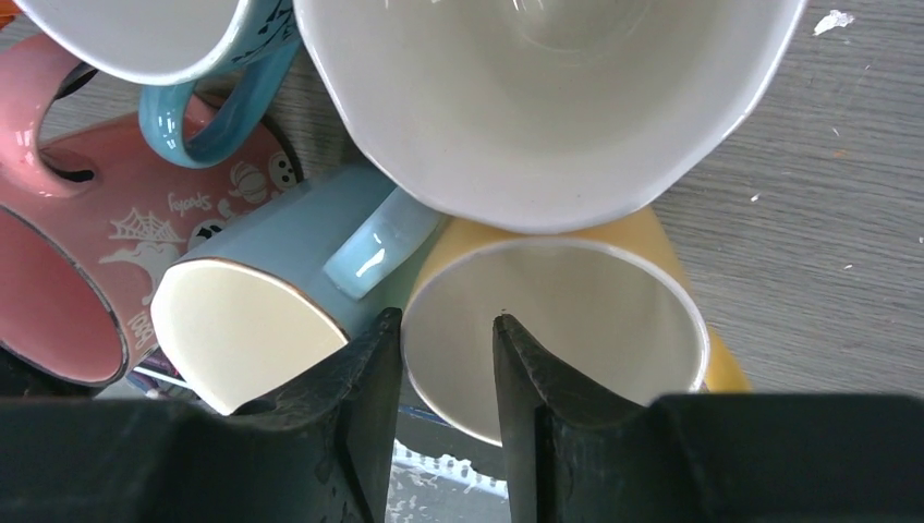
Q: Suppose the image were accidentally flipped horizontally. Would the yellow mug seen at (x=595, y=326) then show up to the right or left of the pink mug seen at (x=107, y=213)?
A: left
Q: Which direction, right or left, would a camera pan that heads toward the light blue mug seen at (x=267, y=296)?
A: left
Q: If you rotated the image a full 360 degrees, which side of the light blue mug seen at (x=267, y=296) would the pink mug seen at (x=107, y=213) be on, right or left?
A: left
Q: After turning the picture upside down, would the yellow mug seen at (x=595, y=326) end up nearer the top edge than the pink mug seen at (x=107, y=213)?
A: yes
